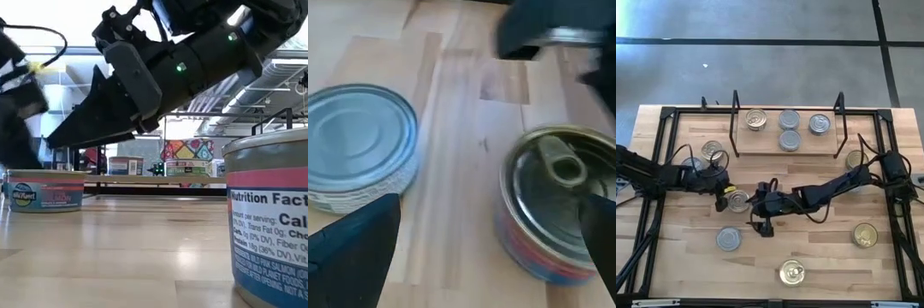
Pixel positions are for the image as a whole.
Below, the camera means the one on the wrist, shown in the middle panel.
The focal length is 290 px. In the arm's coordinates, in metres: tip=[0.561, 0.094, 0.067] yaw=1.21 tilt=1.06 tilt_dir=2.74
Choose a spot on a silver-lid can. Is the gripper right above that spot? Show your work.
Silver-lid can: pixel (344, 146)
Spot straight below the gripper: (475, 266)
Offset right in the image ≈ -0.079 m
Offset up in the image ≈ 0.056 m
Image right, in the arm's axes = (cos(yaw), sin(yaw)) = (cos(1.21), sin(1.21)) = (0.353, 0.936)
Image up, in the arm's axes = (-sin(yaw), cos(yaw)) = (-0.936, 0.353)
Move = offset right × image right + offset up × image up = -0.079 × (0.353, 0.936) + 0.056 × (-0.936, 0.353) = (-0.080, -0.054) m
Target = tip + move = (0.561, 0.094) + (-0.080, -0.054) = (0.481, 0.040) m
Length of the move = √((-0.080)² + (-0.054)²) = 0.097 m
Lined up (within 0.02 m)? 0.097 ≥ 0.02, so no
